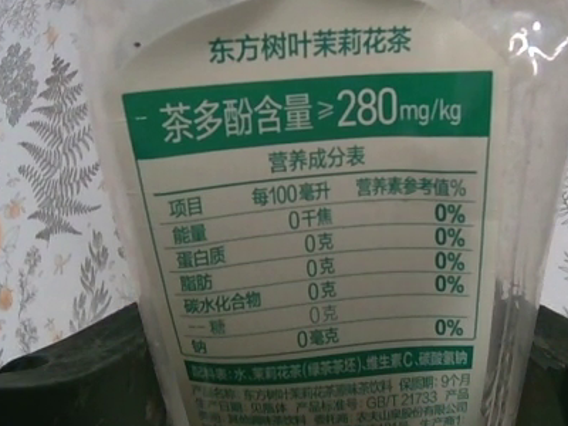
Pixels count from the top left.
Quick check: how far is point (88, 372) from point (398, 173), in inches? 1.7 inches.
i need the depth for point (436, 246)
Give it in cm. 6.7 centimetres.
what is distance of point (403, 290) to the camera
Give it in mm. 69 millimetres.
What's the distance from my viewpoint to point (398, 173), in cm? 6.4 centimetres.
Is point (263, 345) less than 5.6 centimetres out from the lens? No.
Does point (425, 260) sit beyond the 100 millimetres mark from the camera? No.
